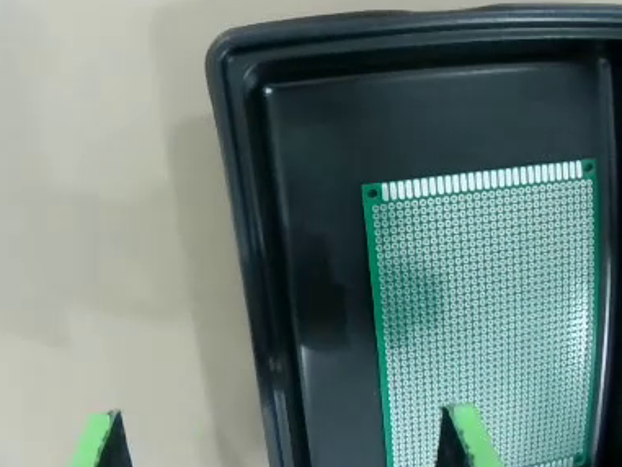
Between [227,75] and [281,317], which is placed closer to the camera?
[227,75]

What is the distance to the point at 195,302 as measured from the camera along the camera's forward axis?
0.612 ft

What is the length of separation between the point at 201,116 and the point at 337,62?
0.045 meters

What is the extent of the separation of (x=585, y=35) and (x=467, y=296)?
91 millimetres

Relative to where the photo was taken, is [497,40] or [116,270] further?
[116,270]

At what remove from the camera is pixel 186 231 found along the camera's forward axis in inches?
7.14

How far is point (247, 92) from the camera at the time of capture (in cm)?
14.9

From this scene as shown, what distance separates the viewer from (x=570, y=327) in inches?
7.62

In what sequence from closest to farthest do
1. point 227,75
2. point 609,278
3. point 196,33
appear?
1. point 227,75
2. point 196,33
3. point 609,278

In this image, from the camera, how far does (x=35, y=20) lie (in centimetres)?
16.4

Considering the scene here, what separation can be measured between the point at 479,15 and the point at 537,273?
0.294 feet

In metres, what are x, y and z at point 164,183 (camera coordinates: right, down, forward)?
(-0.045, -0.015, 0.178)

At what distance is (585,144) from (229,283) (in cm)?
12.6

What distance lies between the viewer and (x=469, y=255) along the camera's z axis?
186 millimetres

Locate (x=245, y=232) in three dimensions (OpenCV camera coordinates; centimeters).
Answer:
(-1.6, 0.0, 14.8)

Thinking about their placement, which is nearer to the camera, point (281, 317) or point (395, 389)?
point (281, 317)

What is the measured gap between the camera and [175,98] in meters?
0.172

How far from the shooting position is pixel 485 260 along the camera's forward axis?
18.7cm

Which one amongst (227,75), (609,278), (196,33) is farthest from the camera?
(609,278)

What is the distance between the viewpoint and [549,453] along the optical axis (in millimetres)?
204

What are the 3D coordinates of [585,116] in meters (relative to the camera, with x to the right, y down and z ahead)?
(0.091, -0.038, 0.177)

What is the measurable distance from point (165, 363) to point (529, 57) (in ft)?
0.507

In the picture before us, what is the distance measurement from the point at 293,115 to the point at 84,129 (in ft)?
0.215
